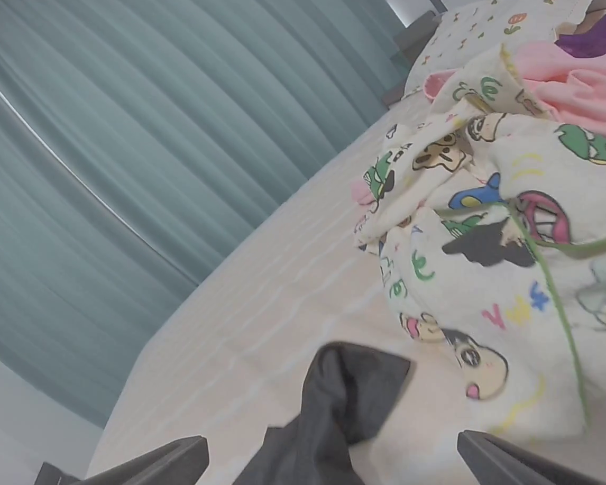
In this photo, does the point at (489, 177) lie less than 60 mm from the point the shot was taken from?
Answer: no
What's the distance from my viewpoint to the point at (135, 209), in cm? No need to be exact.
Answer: 130
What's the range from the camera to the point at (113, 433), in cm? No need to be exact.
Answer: 56
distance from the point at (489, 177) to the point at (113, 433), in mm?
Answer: 952
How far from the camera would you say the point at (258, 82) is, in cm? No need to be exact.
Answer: 123
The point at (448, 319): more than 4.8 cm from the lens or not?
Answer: yes
